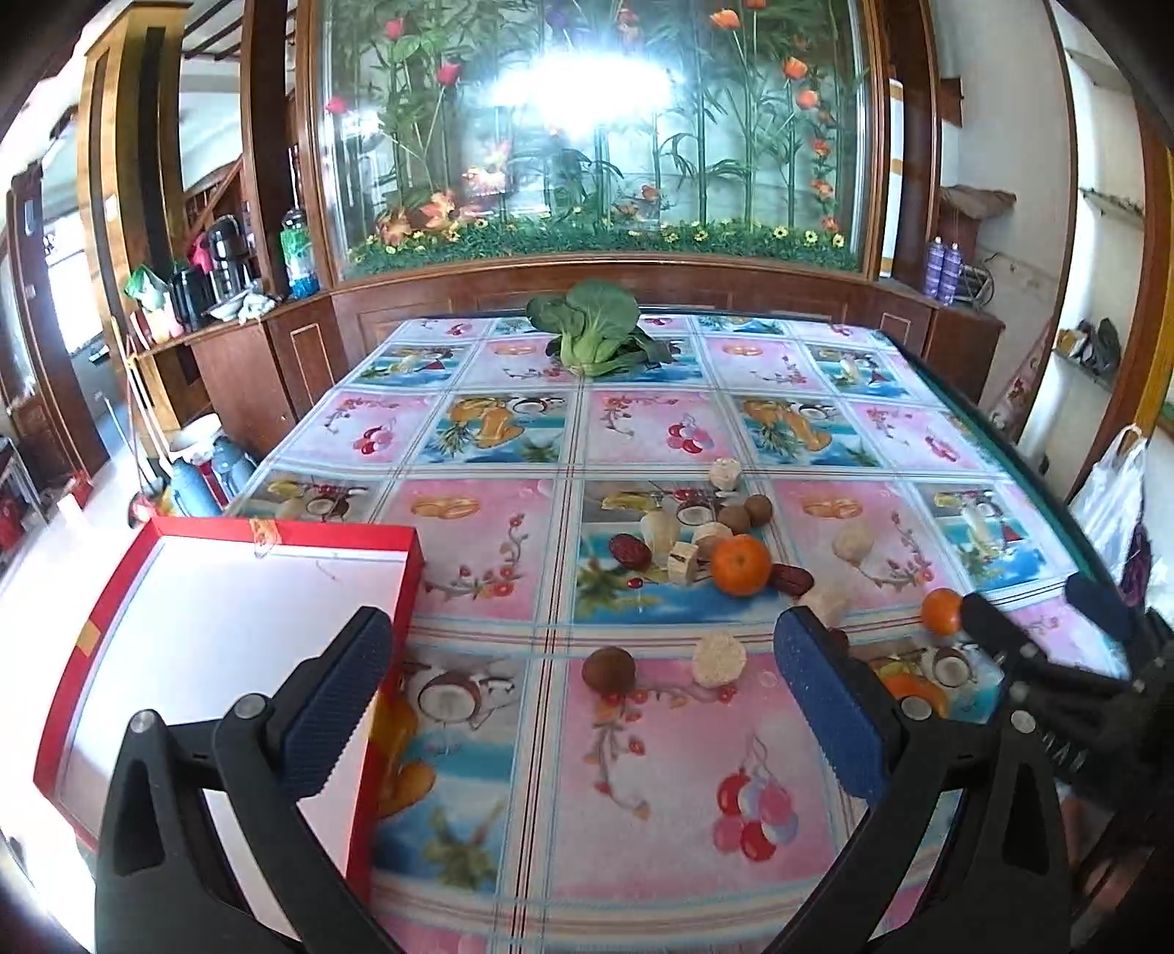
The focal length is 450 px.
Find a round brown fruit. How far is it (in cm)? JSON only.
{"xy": [609, 671], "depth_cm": 19.6}
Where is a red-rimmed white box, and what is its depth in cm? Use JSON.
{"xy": [205, 617], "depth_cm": 21.3}
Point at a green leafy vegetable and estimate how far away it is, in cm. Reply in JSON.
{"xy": [593, 323], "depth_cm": 44.6}
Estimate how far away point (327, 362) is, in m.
1.309
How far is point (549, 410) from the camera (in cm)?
42.4
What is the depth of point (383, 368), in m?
0.514
